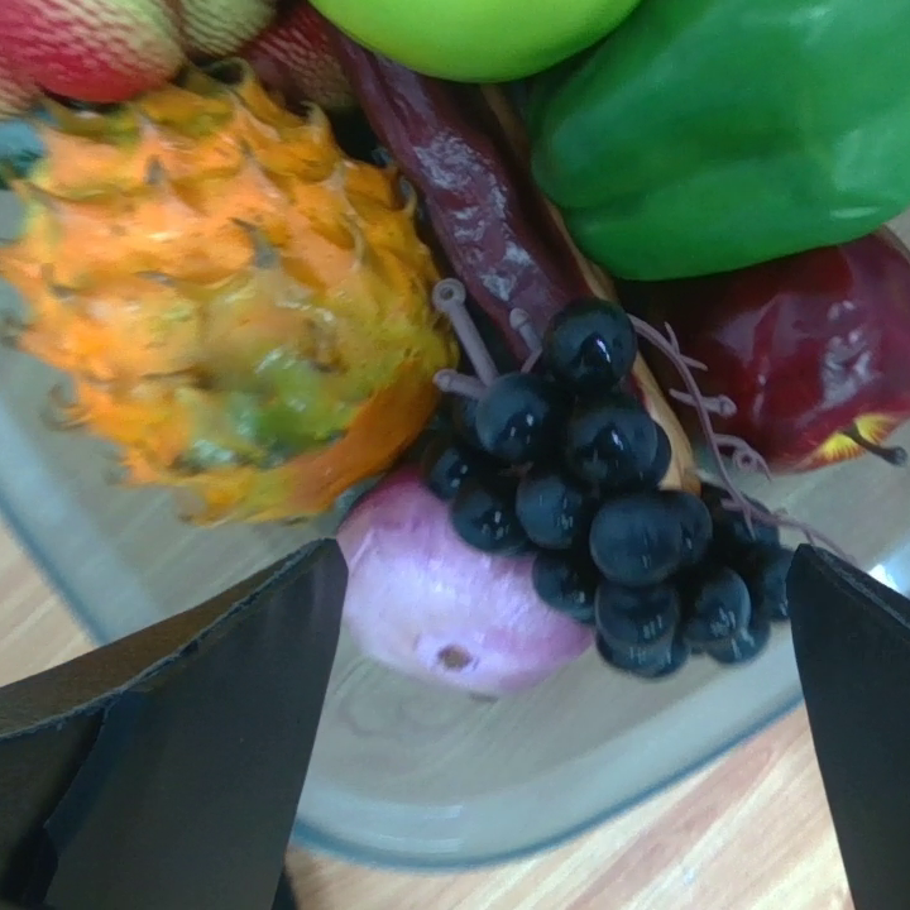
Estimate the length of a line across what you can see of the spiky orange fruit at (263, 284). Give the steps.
True span ≈ 9.0 cm
Edge pixels: (39, 358), (417, 234)
Apparent span = √((417 − 39)² + (358 − 234)²) = 398 px
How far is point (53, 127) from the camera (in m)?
0.18
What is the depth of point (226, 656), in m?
0.10
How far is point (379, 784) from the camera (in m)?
0.20
